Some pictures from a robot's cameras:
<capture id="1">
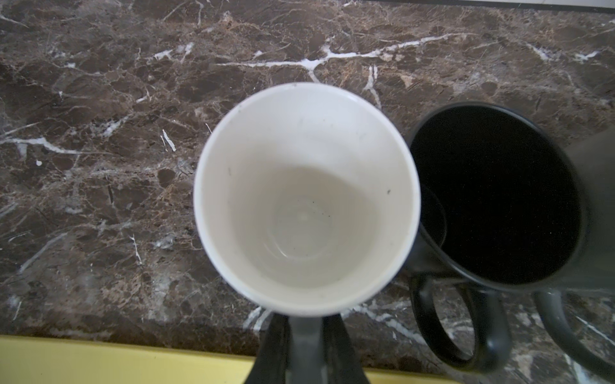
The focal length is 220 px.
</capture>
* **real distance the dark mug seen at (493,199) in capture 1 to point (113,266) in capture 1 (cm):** 28.4
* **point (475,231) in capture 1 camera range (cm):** 15.1
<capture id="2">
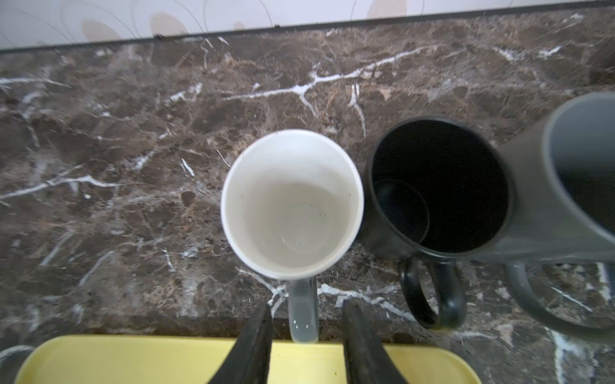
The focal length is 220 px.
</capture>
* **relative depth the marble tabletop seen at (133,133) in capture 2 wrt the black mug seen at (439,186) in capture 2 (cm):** 8.9
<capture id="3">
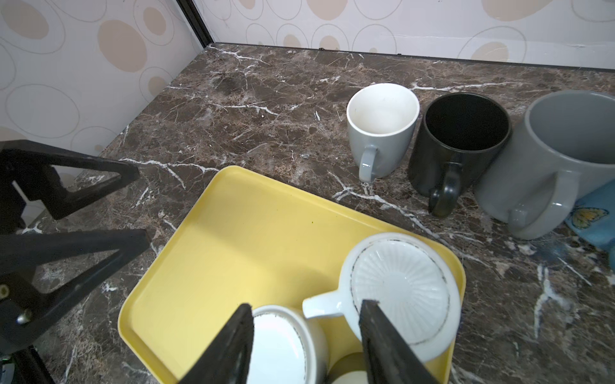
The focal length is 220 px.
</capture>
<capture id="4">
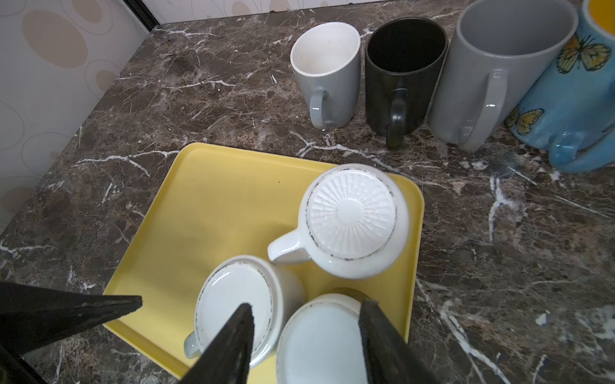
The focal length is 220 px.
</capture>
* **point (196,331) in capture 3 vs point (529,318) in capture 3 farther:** point (196,331) in capture 3
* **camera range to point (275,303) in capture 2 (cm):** 19.9
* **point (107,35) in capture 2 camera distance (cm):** 34.5
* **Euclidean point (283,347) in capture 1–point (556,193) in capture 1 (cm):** 13.8
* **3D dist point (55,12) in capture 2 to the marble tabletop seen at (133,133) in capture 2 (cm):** 24.1
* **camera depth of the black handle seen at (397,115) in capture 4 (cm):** 21.7
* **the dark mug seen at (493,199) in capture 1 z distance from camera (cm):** 13.5
